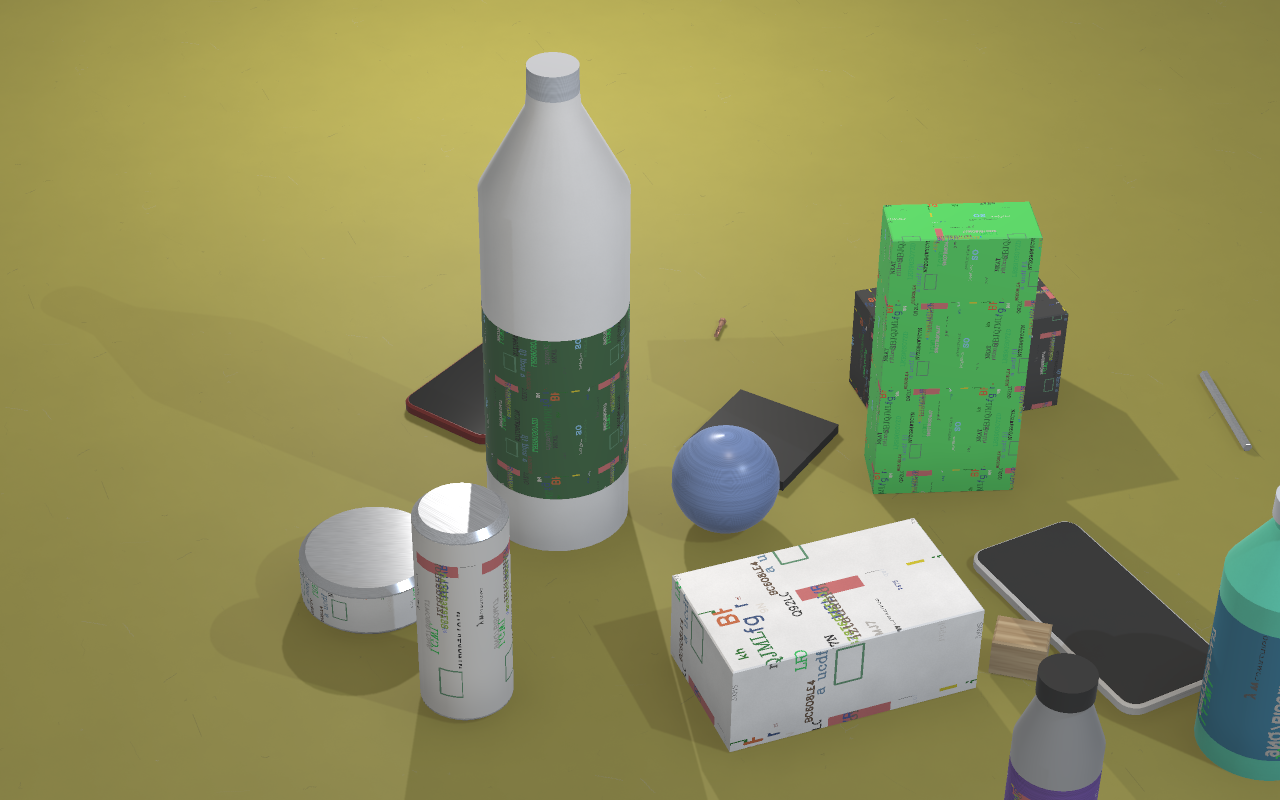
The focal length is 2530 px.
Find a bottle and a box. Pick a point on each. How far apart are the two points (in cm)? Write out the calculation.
Bottle: pixel (1058, 735), depth ≈ 125.1 cm
Box: pixel (824, 633), depth ≈ 139.9 cm
Difference in the image plane ≈ 11.1 cm
Depth difference = 139.9 - 125.1 = 14.8 cm
Total distance = √(difference in the image plane² + depth difference²) = √(11.1² + 14.8²) = 18.5 cm
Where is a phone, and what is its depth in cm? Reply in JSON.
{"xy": [1098, 615], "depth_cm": 149.4}
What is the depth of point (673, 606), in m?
1.45
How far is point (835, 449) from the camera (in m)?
1.64
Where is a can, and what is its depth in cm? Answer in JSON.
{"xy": [360, 571], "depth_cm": 147.8}
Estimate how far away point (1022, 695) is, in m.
1.45
